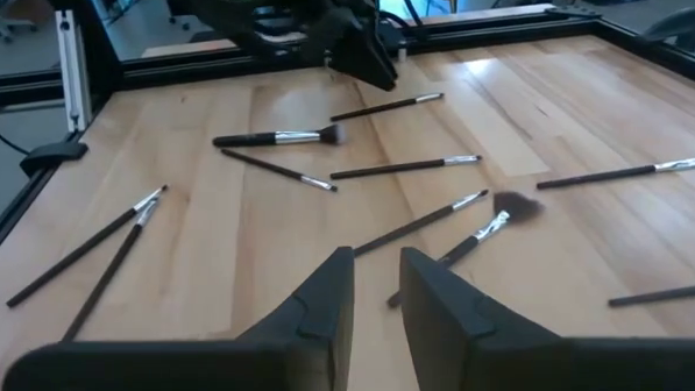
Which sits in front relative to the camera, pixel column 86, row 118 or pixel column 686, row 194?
Pixel column 686, row 194
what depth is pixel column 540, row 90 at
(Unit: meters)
0.451 m
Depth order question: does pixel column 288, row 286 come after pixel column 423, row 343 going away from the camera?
Yep
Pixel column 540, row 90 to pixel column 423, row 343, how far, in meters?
0.451 m
